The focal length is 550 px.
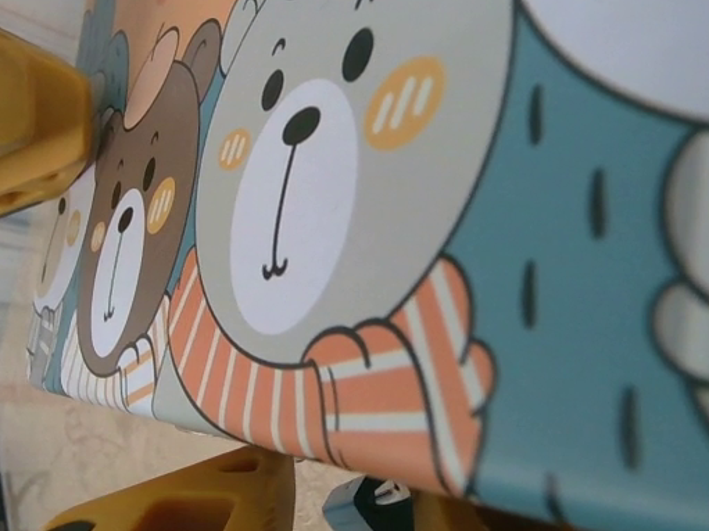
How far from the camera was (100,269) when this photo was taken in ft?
0.30

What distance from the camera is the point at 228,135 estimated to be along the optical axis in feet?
0.21

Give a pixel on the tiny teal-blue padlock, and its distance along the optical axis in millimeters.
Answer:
(371, 527), 107 millimeters

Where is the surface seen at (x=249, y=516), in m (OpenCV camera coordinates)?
(-0.013, 0.031, 0.066)

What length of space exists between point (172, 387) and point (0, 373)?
64.4cm

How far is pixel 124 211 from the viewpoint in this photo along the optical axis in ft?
0.29

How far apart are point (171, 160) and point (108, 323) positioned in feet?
0.09

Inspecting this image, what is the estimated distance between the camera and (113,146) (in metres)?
0.10

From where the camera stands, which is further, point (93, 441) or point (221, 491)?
point (93, 441)

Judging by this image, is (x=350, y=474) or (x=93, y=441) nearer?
(x=350, y=474)

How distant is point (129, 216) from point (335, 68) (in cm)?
5.0

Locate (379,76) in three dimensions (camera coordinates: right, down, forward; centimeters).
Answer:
(0.2, -1.6, 4.5)

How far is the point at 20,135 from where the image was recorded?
85 mm

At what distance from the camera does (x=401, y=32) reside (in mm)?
44

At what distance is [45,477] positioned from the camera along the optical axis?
37.1 cm

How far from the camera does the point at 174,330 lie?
6.3 centimetres

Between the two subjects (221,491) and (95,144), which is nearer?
(221,491)

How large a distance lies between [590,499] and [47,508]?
0.41m
